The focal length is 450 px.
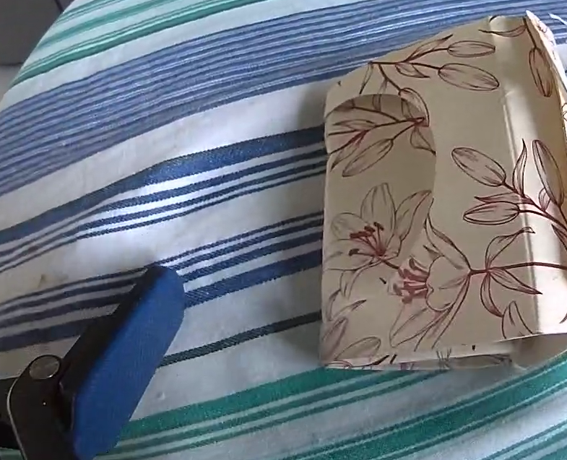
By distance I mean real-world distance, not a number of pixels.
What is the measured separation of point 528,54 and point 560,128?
2.1cm

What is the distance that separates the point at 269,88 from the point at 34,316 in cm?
10.7

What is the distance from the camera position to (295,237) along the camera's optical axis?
12.0 cm

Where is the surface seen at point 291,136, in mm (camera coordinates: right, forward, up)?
(2, 134, 28)

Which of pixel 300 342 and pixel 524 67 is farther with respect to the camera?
pixel 300 342

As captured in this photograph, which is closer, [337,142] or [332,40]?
[337,142]

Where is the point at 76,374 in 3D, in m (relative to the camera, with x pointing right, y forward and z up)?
(-0.042, 0.079, -0.030)

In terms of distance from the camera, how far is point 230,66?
15.2 cm

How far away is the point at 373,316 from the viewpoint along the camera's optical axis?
0.293 ft

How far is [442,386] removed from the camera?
9.6cm

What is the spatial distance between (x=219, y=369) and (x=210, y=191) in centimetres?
5.1

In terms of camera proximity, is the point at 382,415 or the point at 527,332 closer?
the point at 527,332

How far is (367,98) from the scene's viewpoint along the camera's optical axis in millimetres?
109

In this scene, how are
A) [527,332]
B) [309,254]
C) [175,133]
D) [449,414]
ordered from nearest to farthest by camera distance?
[527,332], [449,414], [309,254], [175,133]

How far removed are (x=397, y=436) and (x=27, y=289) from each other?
11.4cm

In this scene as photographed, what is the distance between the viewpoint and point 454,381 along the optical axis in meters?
0.096

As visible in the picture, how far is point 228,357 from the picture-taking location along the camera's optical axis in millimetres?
108

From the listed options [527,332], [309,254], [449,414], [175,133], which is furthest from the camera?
[175,133]

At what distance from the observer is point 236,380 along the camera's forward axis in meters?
0.105

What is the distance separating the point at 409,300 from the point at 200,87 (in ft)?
0.346

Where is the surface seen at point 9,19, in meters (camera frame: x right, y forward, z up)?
(-0.665, 0.814, 0.432)

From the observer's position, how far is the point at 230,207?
0.127 meters

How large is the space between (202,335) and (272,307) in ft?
0.064
